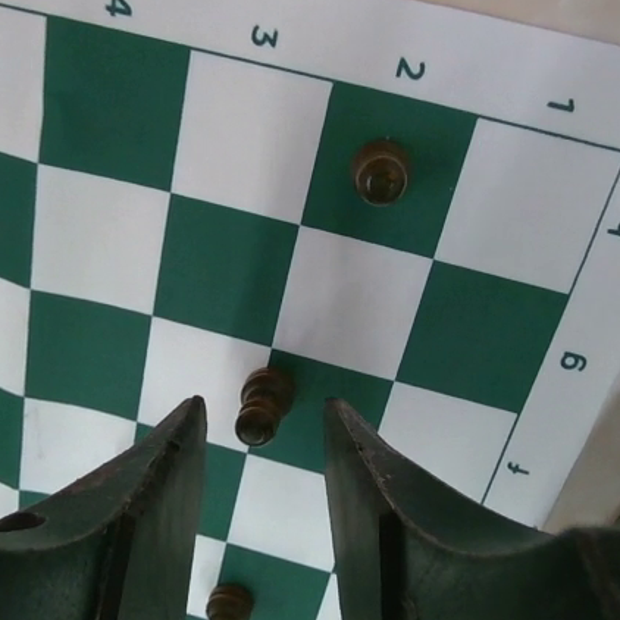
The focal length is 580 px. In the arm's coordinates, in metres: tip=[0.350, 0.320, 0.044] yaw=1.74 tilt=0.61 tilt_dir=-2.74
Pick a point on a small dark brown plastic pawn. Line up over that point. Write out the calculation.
Small dark brown plastic pawn: at (268, 393)
Spot straight below the gripper: (268, 400)
Offset right in the image ~ -0.001 m
Offset up in the image ~ -0.001 m
Image right, in the arm's axes = (cos(yaw), sin(yaw)) = (cos(1.74), sin(1.74)) = (-0.168, 0.986)
Image up, in the arm's axes = (-sin(yaw), cos(yaw)) = (-0.986, -0.168)
Move = offset right * image right + offset up * image up = -0.001 * (-0.168, 0.986) + (-0.001) * (-0.986, -0.168) = (0.001, -0.001) m
Target = tip + move = (0.350, 0.320) + (0.001, -0.001) = (0.351, 0.319) m
Distance to move = sqrt(0.001**2 + (-0.001)**2) = 0.001 m
Lined up before the move (within 0.02 m)? 0.001 < 0.02, so yes
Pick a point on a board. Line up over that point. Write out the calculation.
Board: at (105, 159)
Spot straight below the gripper: (268, 400)
Offset right in the image ~ -0.048 m
Offset up in the image ~ 0.062 m
Image right, in the arm's axes = (cos(yaw), sin(yaw)) = (cos(1.74), sin(1.74)) = (-0.168, 0.986)
Image up, in the arm's axes = (-sin(yaw), cos(yaw)) = (-0.986, -0.168)
Move = offset right * image right + offset up * image up = -0.048 * (-0.168, 0.986) + 0.062 * (-0.986, -0.168) = (-0.053, -0.058) m
Target = tip + move = (0.350, 0.320) + (-0.053, -0.058) = (0.297, 0.262) m
Distance to move = sqrt((-0.053)**2 + (-0.058)**2) = 0.079 m
Lined up before the move (within 0.02 m)? 0.079 >= 0.02, so no
